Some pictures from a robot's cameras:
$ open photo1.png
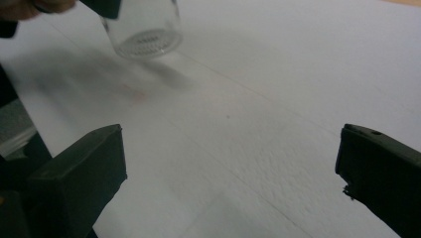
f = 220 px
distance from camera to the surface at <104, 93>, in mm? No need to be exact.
274 mm
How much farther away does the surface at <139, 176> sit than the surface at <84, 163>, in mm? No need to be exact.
132 mm
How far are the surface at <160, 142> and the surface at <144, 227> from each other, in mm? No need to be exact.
79 mm
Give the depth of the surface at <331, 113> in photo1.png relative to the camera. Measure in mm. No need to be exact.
217 mm
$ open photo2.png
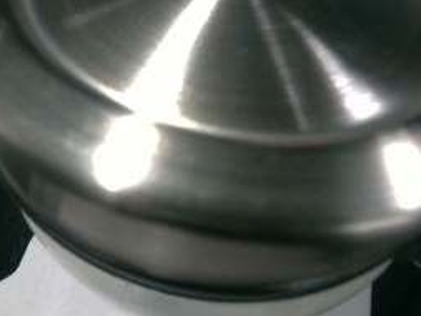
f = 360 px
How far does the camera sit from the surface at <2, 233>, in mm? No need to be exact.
81 mm
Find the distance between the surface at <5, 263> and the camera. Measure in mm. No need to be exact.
83 mm
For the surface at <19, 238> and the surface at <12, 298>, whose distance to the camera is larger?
the surface at <12, 298>
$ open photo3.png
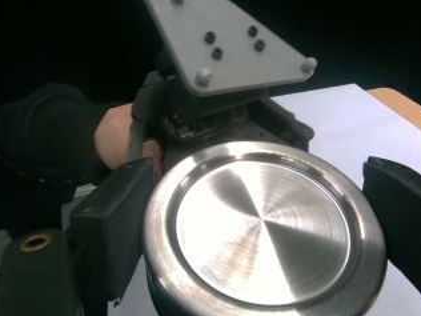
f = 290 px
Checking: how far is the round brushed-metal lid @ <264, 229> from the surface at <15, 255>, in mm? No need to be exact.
56 mm
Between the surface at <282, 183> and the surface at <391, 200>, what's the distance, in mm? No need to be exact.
31 mm
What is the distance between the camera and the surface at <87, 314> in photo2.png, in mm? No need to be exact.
191 mm
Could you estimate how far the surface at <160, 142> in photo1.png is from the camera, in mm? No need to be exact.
217 mm
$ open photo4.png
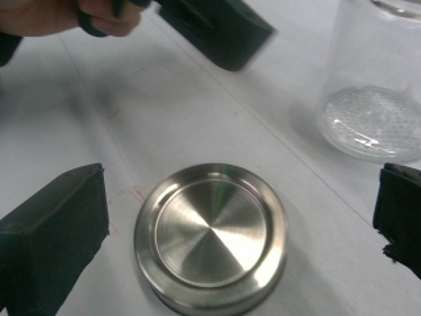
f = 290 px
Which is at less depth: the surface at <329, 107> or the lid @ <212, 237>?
the lid @ <212, 237>
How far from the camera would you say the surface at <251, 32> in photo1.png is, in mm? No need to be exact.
330 mm
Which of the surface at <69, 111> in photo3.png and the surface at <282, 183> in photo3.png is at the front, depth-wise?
the surface at <282, 183> in photo3.png
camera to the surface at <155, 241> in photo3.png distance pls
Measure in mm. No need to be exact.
74 mm
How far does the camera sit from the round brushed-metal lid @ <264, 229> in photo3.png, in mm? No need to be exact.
78 mm
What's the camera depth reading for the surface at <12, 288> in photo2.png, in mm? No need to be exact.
190 mm
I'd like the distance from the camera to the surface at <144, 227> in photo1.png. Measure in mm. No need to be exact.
167 mm
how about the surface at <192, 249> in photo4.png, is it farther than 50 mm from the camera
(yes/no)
yes
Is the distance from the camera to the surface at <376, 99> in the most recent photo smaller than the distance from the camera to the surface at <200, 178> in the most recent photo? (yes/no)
no
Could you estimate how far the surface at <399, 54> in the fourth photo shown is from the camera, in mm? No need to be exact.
213 mm
